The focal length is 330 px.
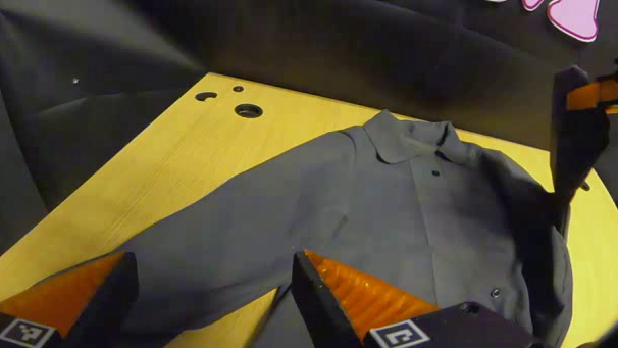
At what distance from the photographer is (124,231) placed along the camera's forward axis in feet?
1.037

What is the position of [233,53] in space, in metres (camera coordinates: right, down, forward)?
(-0.151, -0.282, 0.619)

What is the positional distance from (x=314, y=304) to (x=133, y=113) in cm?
69.3

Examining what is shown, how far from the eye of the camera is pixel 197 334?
0.250 m

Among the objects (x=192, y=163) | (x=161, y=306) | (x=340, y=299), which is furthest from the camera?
(x=192, y=163)

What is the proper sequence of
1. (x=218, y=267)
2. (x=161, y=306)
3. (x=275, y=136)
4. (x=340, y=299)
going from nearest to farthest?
(x=340, y=299)
(x=161, y=306)
(x=218, y=267)
(x=275, y=136)

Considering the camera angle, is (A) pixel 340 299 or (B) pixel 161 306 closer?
(A) pixel 340 299

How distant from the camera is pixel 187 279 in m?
0.284

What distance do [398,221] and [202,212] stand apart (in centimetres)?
26.1

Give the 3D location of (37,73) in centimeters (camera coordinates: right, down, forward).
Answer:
(-55.2, -21.6, 47.0)

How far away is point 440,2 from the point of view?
1.481 ft

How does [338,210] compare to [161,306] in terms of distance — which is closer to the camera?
[161,306]

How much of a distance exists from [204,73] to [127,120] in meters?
0.220

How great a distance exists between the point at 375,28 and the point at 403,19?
0.054 metres

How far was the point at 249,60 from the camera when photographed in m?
0.632

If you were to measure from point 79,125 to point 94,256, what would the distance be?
1.587ft

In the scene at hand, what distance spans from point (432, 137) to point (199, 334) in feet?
1.887

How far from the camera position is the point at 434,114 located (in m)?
0.673

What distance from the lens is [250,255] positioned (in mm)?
331

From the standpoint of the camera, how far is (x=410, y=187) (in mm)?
516

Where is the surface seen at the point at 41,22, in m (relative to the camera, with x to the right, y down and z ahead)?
(-0.523, -0.329, 0.420)

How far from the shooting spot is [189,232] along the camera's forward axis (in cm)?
33.0
